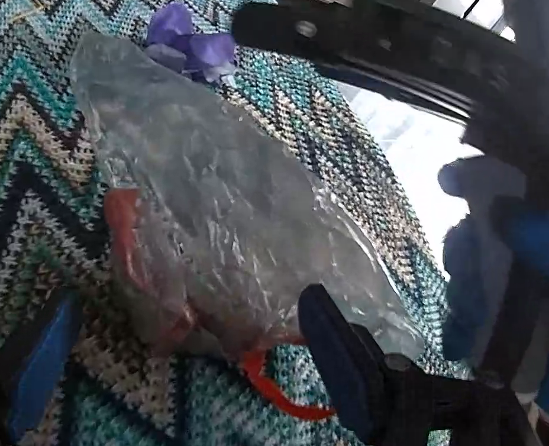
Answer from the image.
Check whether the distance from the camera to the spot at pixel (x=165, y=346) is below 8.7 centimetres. no
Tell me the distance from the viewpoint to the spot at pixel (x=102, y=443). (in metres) It's 0.097 metres away.
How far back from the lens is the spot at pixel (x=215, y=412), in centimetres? That's 12.5 centimetres.
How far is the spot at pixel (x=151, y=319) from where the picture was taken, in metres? About 0.115 metres.
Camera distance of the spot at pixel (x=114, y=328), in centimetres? About 11.9 centimetres from the camera.
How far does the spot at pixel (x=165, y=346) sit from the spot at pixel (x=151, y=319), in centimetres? I'd say 1.3 centimetres.
